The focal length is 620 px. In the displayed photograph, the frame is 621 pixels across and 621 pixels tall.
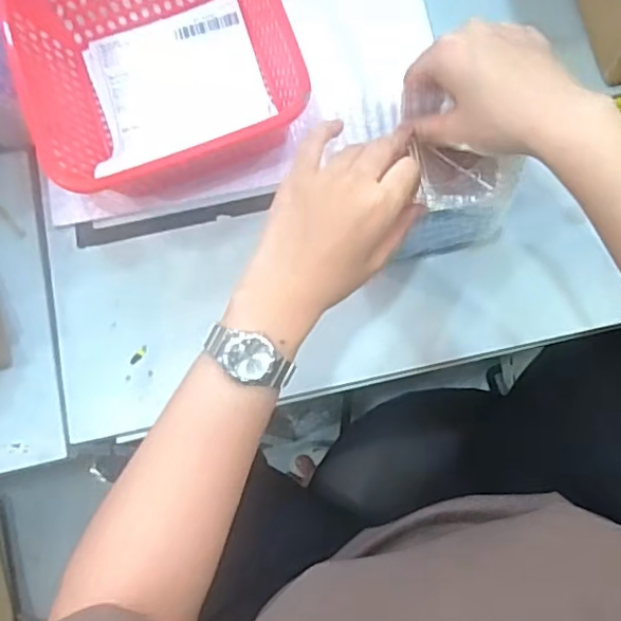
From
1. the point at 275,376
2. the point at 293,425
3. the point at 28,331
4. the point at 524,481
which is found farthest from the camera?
the point at 293,425

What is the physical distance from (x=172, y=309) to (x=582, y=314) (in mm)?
361

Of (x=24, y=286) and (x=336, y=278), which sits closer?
(x=336, y=278)

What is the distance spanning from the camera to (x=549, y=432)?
1.731ft

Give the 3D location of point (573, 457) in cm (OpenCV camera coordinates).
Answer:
(23.2, 12.9, 50.6)

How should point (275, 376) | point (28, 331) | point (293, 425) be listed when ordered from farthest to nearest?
1. point (293, 425)
2. point (28, 331)
3. point (275, 376)

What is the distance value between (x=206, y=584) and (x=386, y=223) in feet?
0.771

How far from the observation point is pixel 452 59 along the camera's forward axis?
14.24 inches

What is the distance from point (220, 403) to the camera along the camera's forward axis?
0.340 m

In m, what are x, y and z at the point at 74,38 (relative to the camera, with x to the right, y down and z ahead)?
(-0.215, -0.252, 0.632)

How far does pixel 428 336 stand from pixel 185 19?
0.393m

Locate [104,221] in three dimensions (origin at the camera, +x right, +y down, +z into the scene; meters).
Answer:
(-0.183, -0.078, 0.601)

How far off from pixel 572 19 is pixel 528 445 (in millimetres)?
411

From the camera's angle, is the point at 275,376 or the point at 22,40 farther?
the point at 22,40

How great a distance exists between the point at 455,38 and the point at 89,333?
0.394 m

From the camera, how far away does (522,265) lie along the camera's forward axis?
0.533m

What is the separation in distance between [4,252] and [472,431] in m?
0.463

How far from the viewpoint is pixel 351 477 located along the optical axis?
619 mm

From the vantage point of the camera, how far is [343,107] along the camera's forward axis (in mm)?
606

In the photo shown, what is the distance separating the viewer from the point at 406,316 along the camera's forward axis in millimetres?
541

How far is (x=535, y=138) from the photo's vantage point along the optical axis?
0.334 m

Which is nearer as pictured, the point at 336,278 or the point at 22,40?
the point at 336,278

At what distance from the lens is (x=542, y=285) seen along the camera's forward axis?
1.718 ft
